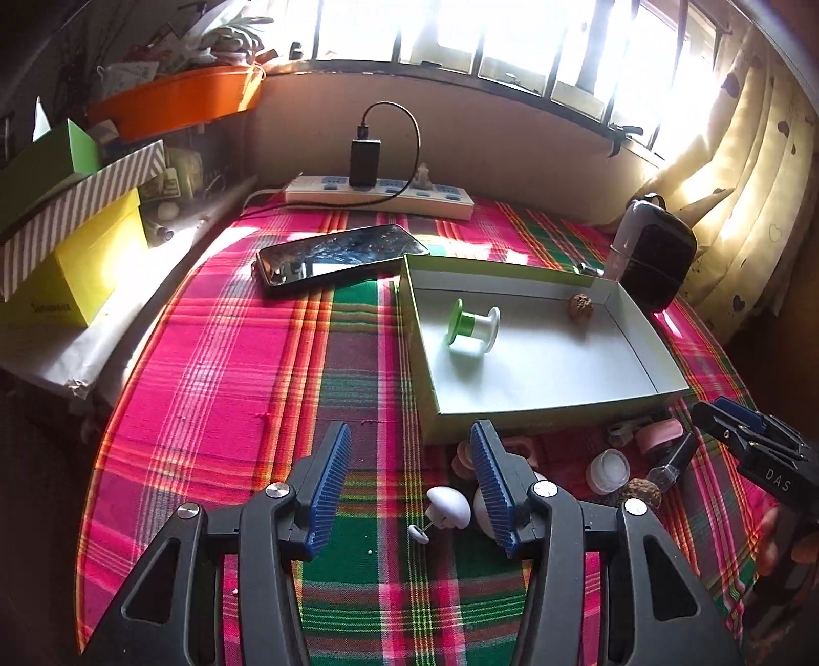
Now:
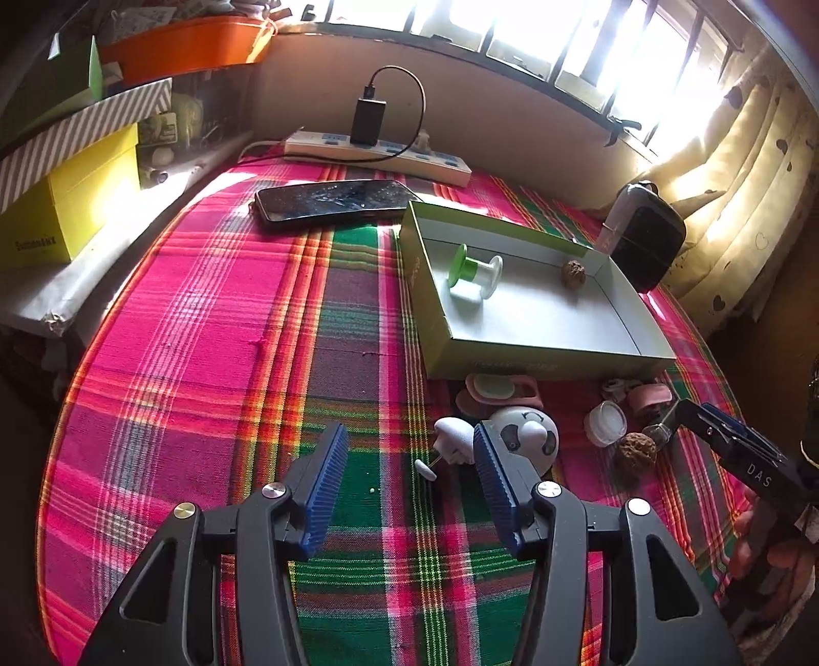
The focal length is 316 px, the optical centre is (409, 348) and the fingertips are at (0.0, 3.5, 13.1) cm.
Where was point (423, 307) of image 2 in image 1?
[417, 374]
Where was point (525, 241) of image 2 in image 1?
[528, 279]
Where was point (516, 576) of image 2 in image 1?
[505, 624]
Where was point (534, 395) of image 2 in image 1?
[527, 458]
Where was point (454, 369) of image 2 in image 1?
[449, 436]
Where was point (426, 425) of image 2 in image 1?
[421, 491]
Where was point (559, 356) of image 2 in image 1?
[557, 413]
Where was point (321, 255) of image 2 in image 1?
[321, 319]
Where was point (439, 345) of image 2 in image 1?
[431, 418]
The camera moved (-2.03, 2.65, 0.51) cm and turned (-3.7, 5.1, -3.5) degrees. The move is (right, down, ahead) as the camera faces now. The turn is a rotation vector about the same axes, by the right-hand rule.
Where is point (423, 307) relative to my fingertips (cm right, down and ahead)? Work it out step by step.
In image 1: (417, 374)
Lens distortion: small
Corrected for the turn = (417, 374) rotated by (3.7, -5.1, 3.5) degrees = (388, 353)
Parallax in y = 353 - 307 = 46 px
Pixels from centre = 353 - 348 = 5 px
Depth = (focal length * move down - pixels from centre * move ahead) / parallax = (316 * 2.65 - 5 * 0.51) / 46 = (837.4 - 2.55) / 46 = 834.85 / 46 = 18.1 cm
Right of the camera = (x - centre x) * depth / focal length = (423 - 409) * 18.1 / 316 = 0.8 cm
Down from the camera = (y - centre y) * depth / focal length = (307 - 348) * 18.1 / 316 = -2.3 cm
From the fingertips = (right, down, depth) - fingertips = (0.8, -2.3, 18.1) - (0.0, 3.5, 13.1) = (0.8, -5.8, 5.0) cm
Between the fingers? no
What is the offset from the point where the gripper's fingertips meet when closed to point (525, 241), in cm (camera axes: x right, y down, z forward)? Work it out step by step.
In image 1: (528, 279)
Lens distortion: too large to triangulate
Estimated depth ≈ 27.3 cm
Right of the camera ≈ 11.0 cm
Down from the camera ≈ -10.2 cm
From the fingertips = (right, down, depth) - fingertips = (11.0, -10.2, 27.3) - (0.0, 3.5, 13.1) = (11.0, -13.7, 14.2) cm
Between the fingers? no
